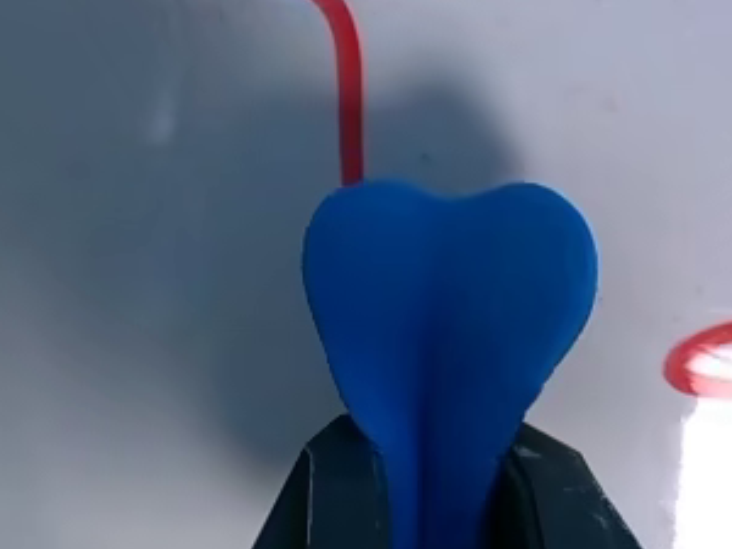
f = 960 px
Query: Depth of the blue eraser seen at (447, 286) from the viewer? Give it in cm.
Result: It's roughly 10.9 centimetres from the lens.
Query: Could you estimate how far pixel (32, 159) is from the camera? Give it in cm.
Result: Maybe 14.0 centimetres.
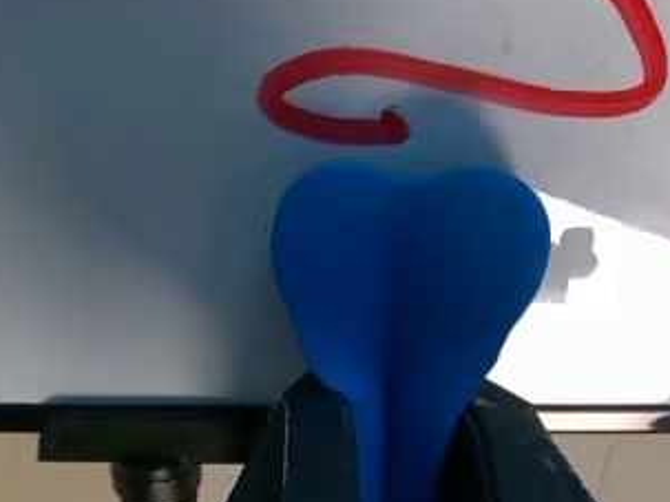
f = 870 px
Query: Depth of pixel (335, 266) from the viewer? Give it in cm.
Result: It's roughly 11.0 centimetres from the lens.
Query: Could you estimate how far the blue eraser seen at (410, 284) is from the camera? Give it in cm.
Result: Maybe 11.0 centimetres.
